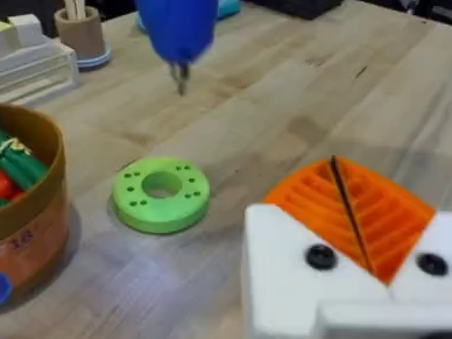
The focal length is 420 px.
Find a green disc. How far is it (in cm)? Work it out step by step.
Location: (162, 186)
Endpoints: (113, 195), (209, 195)
Span in pixels = 209 - 113 = 96 px
Physical span: about 8.5 cm
Depth = focal length * physical span / span in pixels = 420 * 8.5 / 96 = 37.2 cm
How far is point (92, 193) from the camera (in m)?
0.40
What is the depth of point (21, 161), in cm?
30.3
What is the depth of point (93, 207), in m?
0.39
